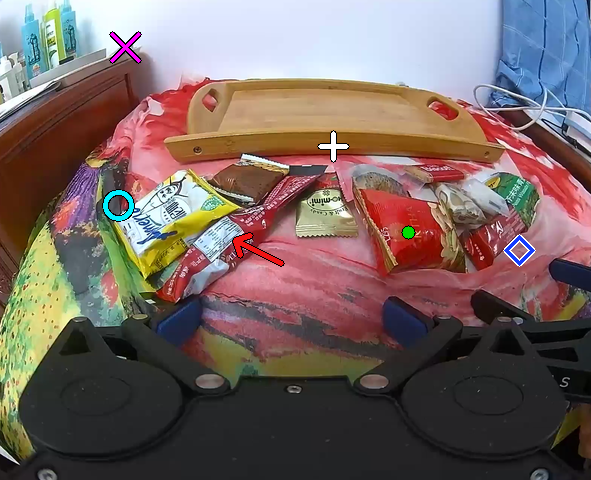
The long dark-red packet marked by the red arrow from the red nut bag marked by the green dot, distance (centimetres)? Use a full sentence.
The direct distance between the long dark-red packet marked by the red arrow and the red nut bag marked by the green dot works out to 9.8 centimetres.

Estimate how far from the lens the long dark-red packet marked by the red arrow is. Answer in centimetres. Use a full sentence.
Seen from the camera, the long dark-red packet marked by the red arrow lies at a depth of 16.4 centimetres.

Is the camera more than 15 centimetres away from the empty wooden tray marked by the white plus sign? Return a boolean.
true

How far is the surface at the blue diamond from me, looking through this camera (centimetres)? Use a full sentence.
The surface at the blue diamond is at a depth of 16.9 centimetres.

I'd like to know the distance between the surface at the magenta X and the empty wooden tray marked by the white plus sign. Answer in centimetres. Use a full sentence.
The Euclidean distance from the surface at the magenta X to the empty wooden tray marked by the white plus sign measures 58.4 centimetres.

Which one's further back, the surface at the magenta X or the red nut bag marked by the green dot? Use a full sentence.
Given the surface at the magenta X and the red nut bag marked by the green dot, the farther one from the lens is the surface at the magenta X.

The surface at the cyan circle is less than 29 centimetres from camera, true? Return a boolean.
true

